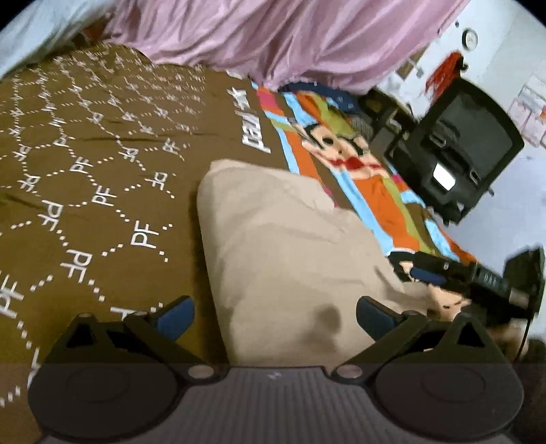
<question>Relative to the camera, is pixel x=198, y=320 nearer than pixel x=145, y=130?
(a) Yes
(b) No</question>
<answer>(a)</answer>
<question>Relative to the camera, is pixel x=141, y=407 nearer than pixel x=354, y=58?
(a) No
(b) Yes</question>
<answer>(b)</answer>
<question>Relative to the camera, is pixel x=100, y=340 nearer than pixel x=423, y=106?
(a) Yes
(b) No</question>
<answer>(a)</answer>
